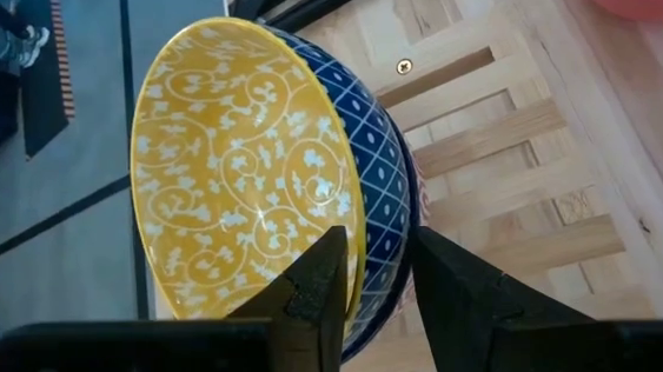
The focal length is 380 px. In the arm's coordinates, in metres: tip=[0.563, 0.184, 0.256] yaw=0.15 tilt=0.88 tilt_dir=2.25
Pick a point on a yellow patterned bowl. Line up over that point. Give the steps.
Yellow patterned bowl: at (236, 174)
Going straight down, the gripper lands at: (380, 244)
Gap right in the image: about -0.086 m
Gap up in the image: about 0.047 m
Image right, in the arm's axes = (cos(yaw), sin(yaw)) = (cos(0.15), sin(0.15)) = (0.989, 0.149)
Image up, in the arm's axes = (-sin(yaw), cos(yaw)) = (-0.149, 0.989)
Move = gap right * image right + gap up * image up = -0.086 * (0.989, 0.149) + 0.047 * (-0.149, 0.989) = (-0.092, 0.034) m
Goal = tip + move = (0.563, 0.184) + (-0.092, 0.034) = (0.471, 0.218) m
Length of the move = sqrt((-0.092)^2 + 0.034^2) = 0.098 m
Lined up to begin with (within 0.02 m)? 0.098 >= 0.02, so no
